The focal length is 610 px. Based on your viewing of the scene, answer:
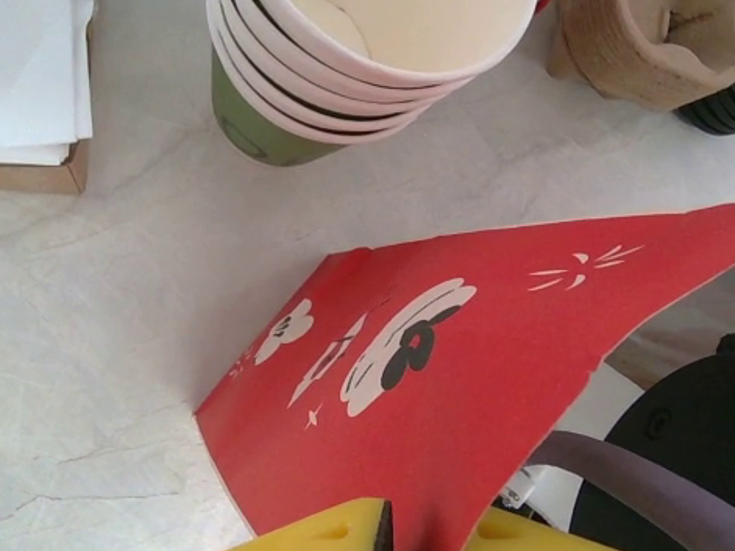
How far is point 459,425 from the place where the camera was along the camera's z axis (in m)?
0.09

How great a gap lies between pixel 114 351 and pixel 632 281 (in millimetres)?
263

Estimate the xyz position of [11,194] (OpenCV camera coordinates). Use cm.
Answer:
(-16.0, -3.6, 28.6)

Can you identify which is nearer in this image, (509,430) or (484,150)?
(509,430)

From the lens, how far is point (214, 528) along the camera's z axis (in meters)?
0.31

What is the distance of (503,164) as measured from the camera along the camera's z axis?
0.38 meters

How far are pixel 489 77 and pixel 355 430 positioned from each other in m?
0.30

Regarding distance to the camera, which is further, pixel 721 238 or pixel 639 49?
pixel 639 49

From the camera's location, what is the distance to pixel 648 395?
4.46 inches

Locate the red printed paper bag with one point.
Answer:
(433, 359)

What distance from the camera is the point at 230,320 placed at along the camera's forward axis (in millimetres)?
316

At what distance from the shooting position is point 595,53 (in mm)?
329

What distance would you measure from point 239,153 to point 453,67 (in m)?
0.15

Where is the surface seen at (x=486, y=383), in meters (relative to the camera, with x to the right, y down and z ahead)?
(0.019, 0.017, 0.095)

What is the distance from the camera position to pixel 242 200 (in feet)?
1.05

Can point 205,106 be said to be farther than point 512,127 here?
No

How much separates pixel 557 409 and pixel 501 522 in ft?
0.05

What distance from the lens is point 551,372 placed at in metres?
0.08
